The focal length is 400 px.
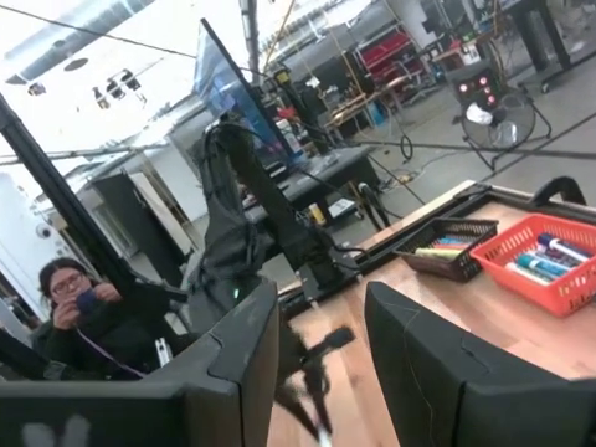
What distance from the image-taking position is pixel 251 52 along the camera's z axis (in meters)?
4.05

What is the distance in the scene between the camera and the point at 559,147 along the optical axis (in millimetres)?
2869

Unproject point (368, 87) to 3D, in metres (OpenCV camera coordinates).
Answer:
(0.758, -1.476, 4.405)

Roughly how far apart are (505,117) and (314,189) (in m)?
2.59

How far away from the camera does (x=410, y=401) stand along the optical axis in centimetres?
7.8

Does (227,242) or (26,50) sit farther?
(26,50)

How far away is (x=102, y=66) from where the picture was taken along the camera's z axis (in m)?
3.83

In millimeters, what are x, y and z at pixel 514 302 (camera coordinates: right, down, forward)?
(279, 102, 526)

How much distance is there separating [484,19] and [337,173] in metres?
3.67

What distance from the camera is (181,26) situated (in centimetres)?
375.8

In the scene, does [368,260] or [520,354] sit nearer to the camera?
[520,354]

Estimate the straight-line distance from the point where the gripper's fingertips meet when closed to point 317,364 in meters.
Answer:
0.42

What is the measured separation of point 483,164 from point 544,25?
1696 mm

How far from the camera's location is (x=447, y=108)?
170.52 inches

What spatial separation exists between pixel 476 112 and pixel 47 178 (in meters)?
3.28

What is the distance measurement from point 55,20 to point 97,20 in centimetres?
31.7

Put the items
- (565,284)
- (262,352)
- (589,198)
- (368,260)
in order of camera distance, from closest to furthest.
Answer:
(262,352), (565,284), (368,260), (589,198)

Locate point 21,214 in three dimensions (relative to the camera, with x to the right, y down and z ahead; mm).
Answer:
(-2604, -87, 3670)

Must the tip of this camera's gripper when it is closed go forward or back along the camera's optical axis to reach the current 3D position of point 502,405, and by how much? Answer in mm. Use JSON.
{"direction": "back", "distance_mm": 58}

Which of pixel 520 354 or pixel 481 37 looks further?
pixel 481 37

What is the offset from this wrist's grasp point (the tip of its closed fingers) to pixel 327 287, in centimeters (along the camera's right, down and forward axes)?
(5.2, 11.2, 71.6)

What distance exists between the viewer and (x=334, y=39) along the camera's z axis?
4234 millimetres

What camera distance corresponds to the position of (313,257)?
83.4 cm

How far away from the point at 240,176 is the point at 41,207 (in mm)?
3875

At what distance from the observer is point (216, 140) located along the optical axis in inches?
25.22

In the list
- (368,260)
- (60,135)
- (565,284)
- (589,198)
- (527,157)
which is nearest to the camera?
(565,284)

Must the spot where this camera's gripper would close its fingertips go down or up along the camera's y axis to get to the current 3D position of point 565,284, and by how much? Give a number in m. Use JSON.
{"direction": "down", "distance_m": 0.048}
